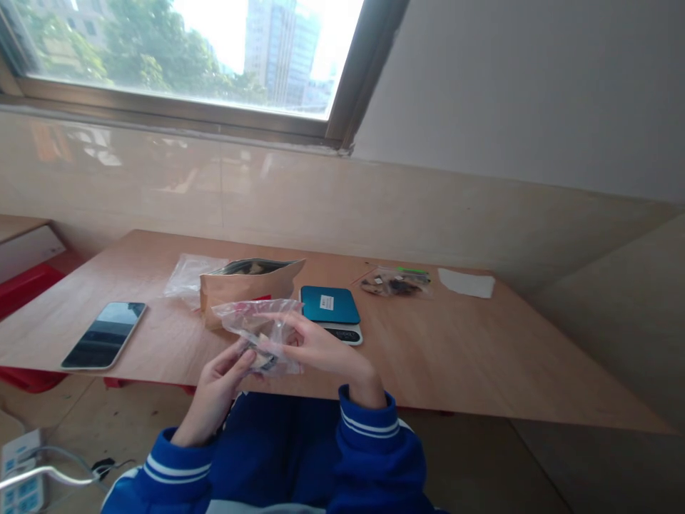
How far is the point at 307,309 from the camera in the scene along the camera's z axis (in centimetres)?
50.2

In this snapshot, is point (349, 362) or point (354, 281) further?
point (354, 281)

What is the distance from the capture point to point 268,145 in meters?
0.513

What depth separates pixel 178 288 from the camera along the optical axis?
409mm

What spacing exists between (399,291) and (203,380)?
1.757 feet

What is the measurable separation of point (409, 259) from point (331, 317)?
0.443m

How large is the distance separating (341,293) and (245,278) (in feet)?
1.053

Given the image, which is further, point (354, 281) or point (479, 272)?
point (479, 272)

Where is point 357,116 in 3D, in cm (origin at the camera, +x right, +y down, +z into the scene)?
(2.7, -39.1, 50.9)

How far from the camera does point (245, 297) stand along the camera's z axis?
1.111ft

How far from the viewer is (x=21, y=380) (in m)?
0.527

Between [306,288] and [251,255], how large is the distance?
0.747 feet

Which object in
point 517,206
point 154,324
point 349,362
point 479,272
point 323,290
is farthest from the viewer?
point 479,272

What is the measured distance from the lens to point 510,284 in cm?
93.5

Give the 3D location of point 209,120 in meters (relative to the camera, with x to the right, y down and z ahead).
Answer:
(-0.289, -0.401, 0.448)

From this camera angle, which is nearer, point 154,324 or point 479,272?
point 154,324

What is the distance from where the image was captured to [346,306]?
0.549m

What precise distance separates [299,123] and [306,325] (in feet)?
1.813

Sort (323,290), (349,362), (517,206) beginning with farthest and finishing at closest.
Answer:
(517,206) → (323,290) → (349,362)

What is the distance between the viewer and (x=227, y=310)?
0.253 metres

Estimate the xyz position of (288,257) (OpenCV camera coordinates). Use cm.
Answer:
(-17.4, 0.5, 71.5)

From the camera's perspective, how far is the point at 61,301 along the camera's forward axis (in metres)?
0.338

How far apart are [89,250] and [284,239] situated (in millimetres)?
712
